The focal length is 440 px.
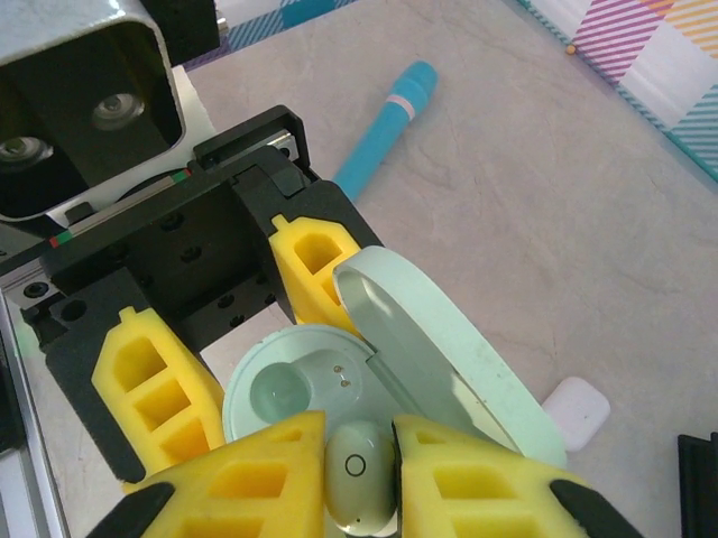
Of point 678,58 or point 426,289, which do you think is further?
point 678,58

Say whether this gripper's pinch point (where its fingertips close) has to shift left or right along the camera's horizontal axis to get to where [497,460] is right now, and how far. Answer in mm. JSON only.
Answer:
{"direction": "right", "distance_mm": 21}

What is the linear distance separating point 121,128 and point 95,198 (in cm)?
5.1

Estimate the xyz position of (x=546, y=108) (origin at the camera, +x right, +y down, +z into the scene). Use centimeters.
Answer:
(23.3, -19.6, 52.8)

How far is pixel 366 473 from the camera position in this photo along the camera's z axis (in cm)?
8.1

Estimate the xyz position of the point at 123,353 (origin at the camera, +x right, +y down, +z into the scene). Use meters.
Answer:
(-0.054, 0.020, 0.103)

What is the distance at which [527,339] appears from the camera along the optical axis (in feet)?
1.366

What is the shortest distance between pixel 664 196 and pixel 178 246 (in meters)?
0.525

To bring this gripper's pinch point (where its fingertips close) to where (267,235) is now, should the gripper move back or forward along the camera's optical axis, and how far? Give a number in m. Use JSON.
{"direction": "forward", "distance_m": 0.024}

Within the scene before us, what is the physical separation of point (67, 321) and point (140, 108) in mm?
59

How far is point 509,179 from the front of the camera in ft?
1.601

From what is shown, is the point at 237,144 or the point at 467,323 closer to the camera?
the point at 467,323

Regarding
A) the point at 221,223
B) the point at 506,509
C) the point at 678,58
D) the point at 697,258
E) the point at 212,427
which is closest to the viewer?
the point at 506,509

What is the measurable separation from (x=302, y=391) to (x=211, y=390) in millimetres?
23

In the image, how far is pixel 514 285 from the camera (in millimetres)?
438

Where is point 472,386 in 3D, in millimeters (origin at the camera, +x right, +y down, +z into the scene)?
(19, 18, 70)

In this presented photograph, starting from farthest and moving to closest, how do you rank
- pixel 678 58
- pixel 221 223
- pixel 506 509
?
1. pixel 678 58
2. pixel 221 223
3. pixel 506 509

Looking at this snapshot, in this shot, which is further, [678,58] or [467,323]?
[678,58]

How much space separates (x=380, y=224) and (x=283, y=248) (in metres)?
0.360

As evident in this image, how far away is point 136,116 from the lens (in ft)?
0.275

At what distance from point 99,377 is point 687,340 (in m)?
0.488

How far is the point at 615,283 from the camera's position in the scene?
1.433ft

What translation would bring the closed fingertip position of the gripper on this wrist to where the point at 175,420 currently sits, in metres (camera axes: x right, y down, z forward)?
(-0.042, -0.001, 0.007)

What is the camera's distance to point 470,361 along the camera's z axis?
71mm

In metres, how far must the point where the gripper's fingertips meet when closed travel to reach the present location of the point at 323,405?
0.014

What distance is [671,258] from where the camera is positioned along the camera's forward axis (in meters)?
0.446

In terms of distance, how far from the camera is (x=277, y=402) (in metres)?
0.104
